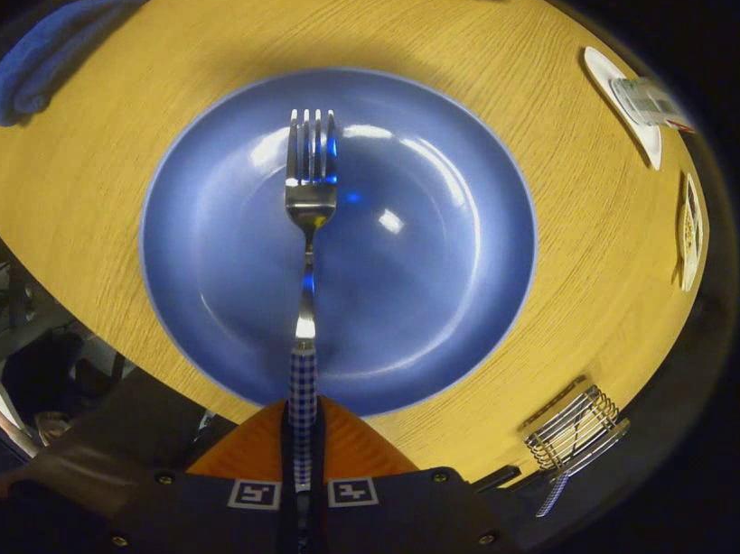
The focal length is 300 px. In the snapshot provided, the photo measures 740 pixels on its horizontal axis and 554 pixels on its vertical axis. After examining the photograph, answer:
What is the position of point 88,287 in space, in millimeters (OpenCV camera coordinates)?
(-193, 6, 137)

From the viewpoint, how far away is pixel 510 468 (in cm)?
29.3

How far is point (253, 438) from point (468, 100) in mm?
225

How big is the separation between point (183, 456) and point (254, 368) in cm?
30.8

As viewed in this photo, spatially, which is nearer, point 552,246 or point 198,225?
point 198,225

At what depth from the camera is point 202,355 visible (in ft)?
0.431

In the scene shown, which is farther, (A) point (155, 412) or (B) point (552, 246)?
(A) point (155, 412)

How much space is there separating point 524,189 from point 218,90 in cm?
17.9

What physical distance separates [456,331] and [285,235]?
0.386ft

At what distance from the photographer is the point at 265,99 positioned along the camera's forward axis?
0.107 meters

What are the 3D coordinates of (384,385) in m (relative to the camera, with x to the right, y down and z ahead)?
(0.011, 0.076, 0.172)

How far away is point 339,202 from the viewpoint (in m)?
0.146

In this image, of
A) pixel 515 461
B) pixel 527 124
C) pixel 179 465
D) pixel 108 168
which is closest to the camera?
pixel 108 168

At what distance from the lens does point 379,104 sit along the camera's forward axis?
12.5cm

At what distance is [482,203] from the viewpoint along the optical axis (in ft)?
0.501

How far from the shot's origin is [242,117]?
0.359 ft

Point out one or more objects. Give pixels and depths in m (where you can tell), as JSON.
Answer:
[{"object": "wire cutlery holder", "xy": [574, 424]}, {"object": "metal fork", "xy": [308, 187], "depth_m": 0.125}, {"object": "clear glass", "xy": [637, 104]}, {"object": "round blue plate", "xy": [443, 312], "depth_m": 0.171}, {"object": "folded blue cloth", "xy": [55, 45]}, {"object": "round wooden table", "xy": [80, 184], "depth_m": 0.117}]

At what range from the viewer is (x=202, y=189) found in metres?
0.123
